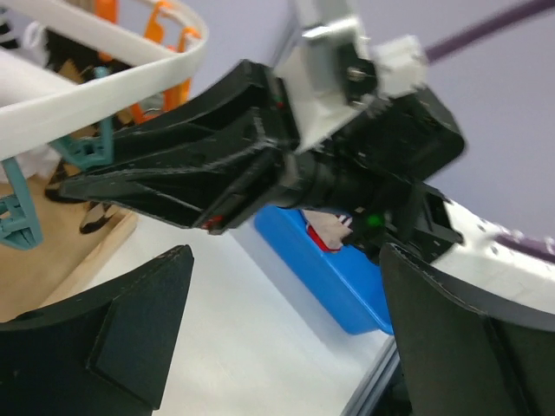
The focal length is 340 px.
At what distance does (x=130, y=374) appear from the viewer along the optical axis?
9.1cm

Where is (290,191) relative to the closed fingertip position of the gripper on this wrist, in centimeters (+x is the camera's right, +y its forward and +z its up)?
(0.4, 7.4, 3.1)

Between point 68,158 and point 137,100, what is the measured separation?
53 millimetres

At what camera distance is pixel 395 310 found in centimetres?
12.8

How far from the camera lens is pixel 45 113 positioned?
11.9 centimetres

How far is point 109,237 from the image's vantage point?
0.549 meters

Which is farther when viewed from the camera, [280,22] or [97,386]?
[280,22]

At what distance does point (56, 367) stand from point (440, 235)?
0.269 metres

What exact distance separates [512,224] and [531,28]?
39.0 cm

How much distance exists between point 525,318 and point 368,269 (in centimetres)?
79.8

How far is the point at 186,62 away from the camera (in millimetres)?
187

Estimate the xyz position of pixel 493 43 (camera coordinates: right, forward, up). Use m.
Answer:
(0.395, 0.624, 0.307)

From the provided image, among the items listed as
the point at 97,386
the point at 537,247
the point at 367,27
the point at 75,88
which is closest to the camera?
the point at 97,386

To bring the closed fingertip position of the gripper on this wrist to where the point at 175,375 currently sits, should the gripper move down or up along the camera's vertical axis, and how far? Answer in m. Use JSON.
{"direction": "down", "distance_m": 0.240}

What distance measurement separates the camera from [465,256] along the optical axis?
288 millimetres

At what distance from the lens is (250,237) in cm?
74.2

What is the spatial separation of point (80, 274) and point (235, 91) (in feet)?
1.455

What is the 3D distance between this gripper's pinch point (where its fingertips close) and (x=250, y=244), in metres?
0.588

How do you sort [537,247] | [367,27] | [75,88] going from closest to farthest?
[75,88]
[537,247]
[367,27]

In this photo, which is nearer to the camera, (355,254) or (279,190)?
(279,190)

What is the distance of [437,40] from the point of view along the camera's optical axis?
2.243ft

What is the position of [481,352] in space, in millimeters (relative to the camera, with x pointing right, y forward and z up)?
(43, 72, -31)

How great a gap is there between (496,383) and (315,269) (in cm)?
61.4

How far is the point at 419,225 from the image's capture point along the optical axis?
10.49 inches

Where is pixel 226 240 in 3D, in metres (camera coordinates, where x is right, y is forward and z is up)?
(-0.115, 0.709, -0.067)

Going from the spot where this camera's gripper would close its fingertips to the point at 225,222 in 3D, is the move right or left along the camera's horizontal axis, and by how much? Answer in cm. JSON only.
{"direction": "left", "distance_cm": 3.8}

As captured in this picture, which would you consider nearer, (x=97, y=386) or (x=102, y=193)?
(x=97, y=386)
